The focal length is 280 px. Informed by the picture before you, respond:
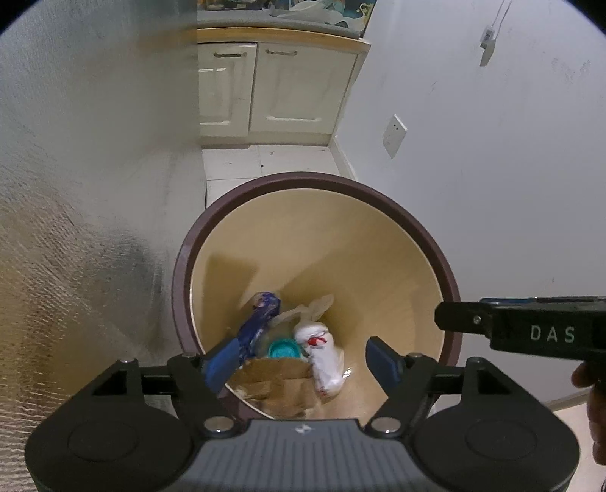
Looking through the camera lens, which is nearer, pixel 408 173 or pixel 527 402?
pixel 527 402

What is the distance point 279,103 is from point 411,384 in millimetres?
1057

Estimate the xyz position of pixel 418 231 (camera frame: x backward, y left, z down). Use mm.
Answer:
(-266, -117, -45)

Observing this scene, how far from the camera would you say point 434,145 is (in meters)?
0.554

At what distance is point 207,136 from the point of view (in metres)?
0.935

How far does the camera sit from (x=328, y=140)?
109.1 centimetres

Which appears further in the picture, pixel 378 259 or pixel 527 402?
pixel 378 259

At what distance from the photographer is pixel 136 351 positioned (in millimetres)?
248

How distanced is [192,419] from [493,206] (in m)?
0.555

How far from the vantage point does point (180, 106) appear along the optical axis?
0.474m

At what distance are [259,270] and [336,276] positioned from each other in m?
0.105

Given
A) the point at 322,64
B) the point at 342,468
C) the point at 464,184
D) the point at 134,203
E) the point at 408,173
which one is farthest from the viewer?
the point at 322,64

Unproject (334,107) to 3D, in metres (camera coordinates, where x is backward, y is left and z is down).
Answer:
(-0.946, -0.123, -0.650)

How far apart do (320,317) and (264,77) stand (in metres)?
0.821

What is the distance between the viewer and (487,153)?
1.362 ft

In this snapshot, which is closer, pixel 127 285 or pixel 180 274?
pixel 180 274

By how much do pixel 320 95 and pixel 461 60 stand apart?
1.987 ft

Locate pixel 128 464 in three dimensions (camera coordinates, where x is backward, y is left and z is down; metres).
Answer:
(-0.040, 0.035, 0.038)

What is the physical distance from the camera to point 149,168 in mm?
318

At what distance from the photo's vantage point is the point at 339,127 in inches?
39.89

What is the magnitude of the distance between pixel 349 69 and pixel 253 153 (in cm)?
49.3

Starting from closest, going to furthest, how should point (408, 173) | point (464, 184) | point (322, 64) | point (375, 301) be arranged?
point (375, 301) < point (464, 184) < point (408, 173) < point (322, 64)

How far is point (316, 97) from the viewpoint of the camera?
894 millimetres
